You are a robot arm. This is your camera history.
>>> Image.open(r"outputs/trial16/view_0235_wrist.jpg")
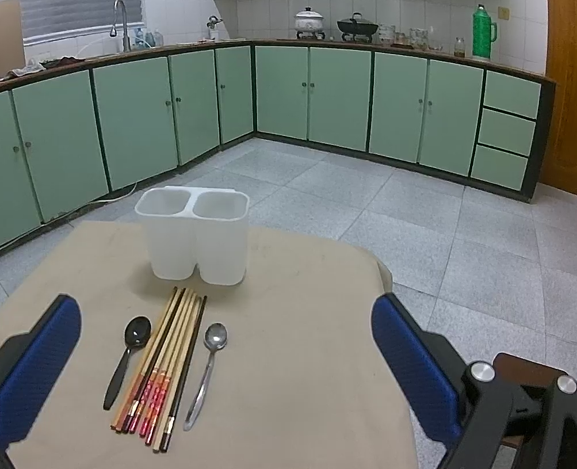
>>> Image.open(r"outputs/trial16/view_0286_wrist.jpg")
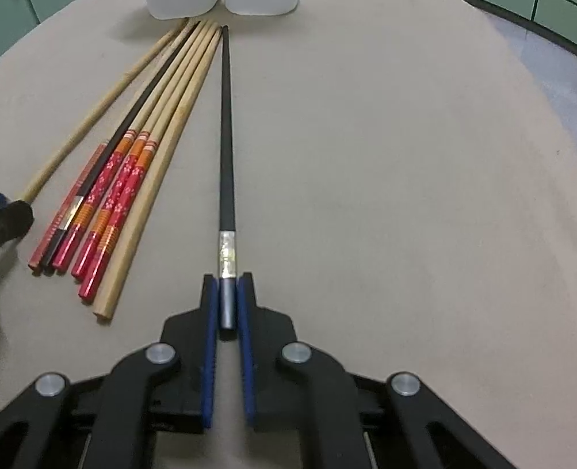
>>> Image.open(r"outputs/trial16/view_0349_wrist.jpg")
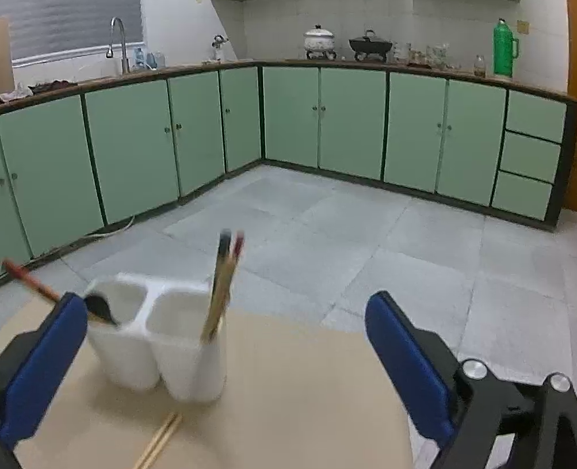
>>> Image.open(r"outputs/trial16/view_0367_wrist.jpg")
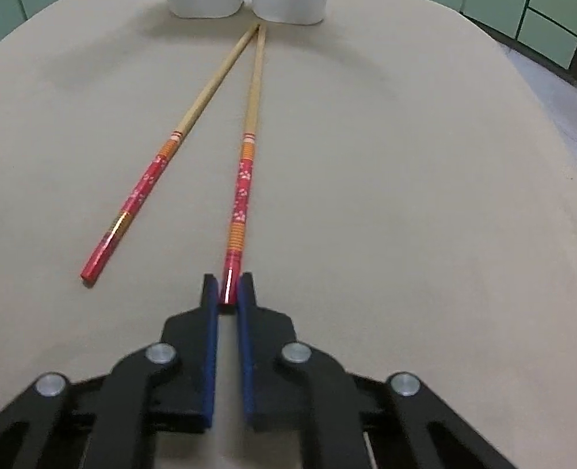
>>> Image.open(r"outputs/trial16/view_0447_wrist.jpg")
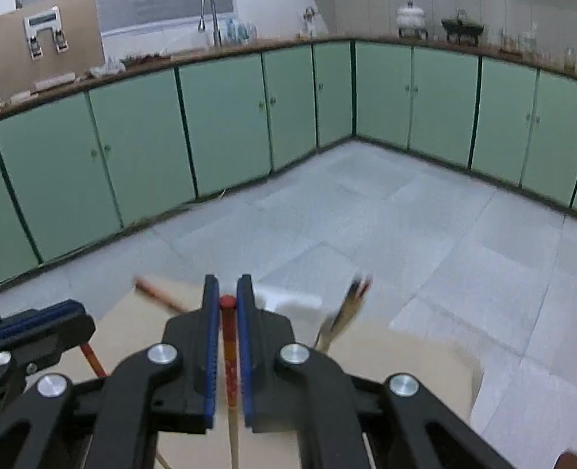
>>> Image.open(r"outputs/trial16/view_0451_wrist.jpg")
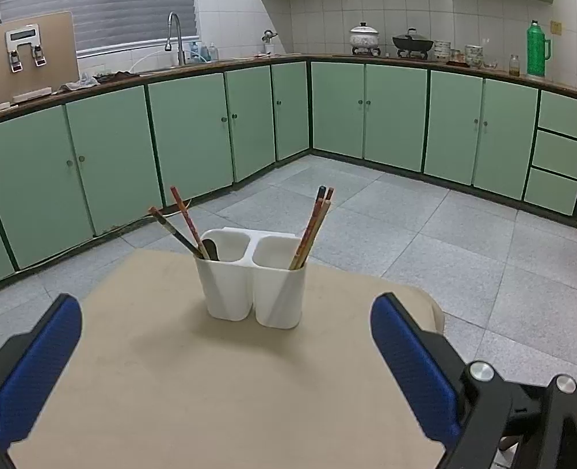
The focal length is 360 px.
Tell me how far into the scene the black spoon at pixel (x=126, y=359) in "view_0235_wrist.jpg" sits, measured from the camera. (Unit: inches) 14.8
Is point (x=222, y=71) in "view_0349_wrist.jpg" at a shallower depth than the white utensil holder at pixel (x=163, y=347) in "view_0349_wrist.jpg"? no
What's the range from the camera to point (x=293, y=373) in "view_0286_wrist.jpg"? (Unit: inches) 3.0
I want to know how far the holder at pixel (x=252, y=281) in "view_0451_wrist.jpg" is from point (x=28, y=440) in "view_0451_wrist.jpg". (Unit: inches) 14.6
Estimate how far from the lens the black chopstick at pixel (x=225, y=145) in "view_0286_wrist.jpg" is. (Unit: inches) 6.6
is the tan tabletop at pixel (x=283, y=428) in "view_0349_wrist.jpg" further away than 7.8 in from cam yes
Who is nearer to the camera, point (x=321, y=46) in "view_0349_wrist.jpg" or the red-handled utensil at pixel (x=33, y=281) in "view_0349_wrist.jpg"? red-handled utensil at pixel (x=33, y=281) in "view_0349_wrist.jpg"
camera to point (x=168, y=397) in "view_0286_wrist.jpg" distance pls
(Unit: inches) 2.6
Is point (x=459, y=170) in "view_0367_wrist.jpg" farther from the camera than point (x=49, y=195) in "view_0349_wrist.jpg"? no
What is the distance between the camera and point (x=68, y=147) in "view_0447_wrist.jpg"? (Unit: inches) 48.2
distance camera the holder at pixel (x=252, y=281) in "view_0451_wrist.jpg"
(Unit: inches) 18.2
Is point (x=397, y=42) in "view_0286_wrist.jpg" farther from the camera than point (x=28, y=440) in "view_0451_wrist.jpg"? no
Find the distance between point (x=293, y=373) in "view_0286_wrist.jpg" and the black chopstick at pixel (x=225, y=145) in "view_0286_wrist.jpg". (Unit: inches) 4.8
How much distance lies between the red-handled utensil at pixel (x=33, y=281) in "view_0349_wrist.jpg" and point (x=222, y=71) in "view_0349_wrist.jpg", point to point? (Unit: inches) 81.2
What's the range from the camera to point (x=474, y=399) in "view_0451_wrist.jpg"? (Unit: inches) 2.9
